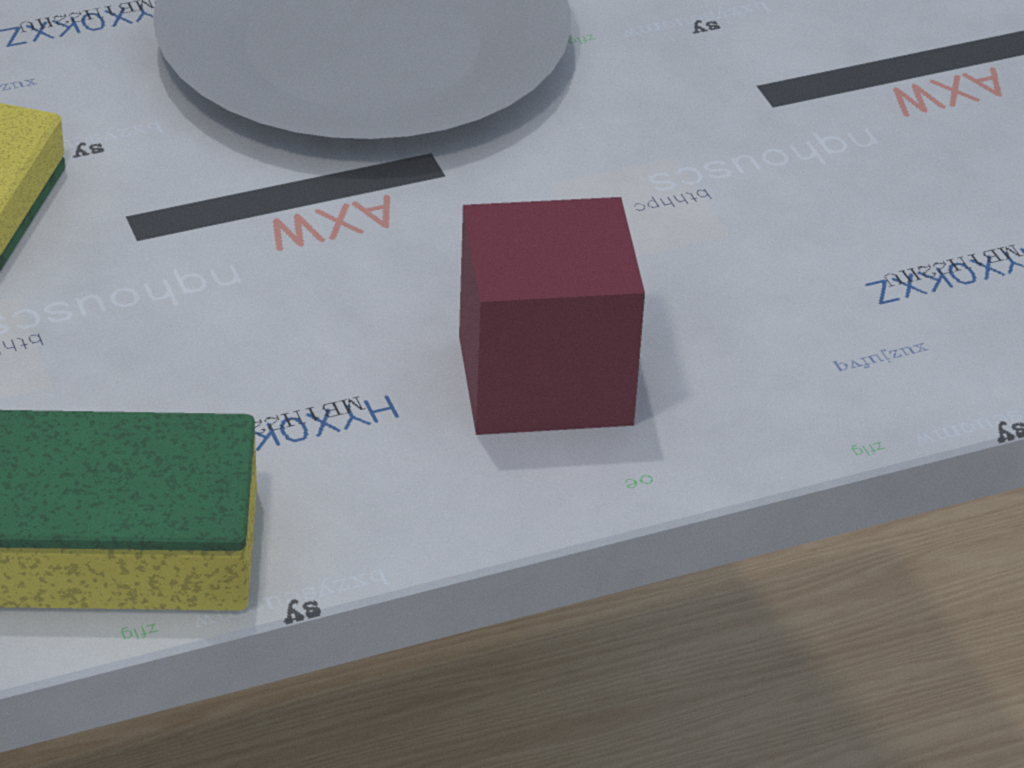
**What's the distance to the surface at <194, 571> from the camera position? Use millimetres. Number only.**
996

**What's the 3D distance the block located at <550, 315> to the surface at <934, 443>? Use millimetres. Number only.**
156

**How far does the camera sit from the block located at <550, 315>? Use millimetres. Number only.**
1049

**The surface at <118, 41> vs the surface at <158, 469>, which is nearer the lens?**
surface at <158, 469>

